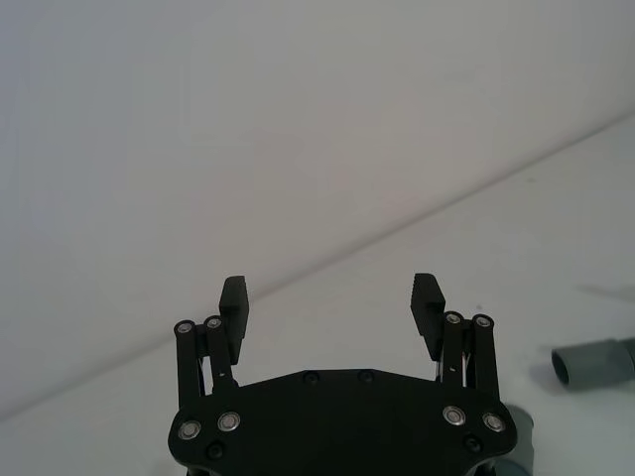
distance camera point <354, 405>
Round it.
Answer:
Approximately 10 centimeters
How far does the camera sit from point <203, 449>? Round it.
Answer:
Approximately 9 centimeters
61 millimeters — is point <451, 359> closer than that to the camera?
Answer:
No
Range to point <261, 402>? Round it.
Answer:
Approximately 10 centimeters
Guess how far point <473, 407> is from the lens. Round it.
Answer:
Approximately 10 centimeters
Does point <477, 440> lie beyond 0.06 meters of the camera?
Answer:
Yes
